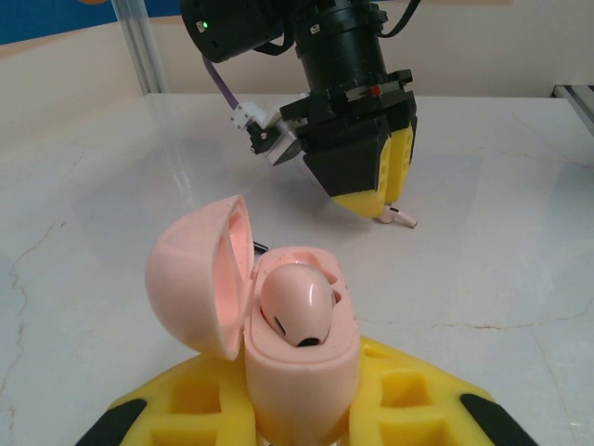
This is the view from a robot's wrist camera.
* **depth of the charging case at pixel 302,373 (centimeters):** 6
* **3D dist the charging case at pixel 302,373 to the loose earbud at pixel 404,220 (centimeters):** 25
* **nearer to lens (the loose earbud at pixel 404,220 / pixel 289,294):** pixel 289,294
* **pixel 367,203–pixel 409,108 distance (centimeters):** 8
* **which farther pixel 409,108 vs pixel 522,304:** pixel 409,108
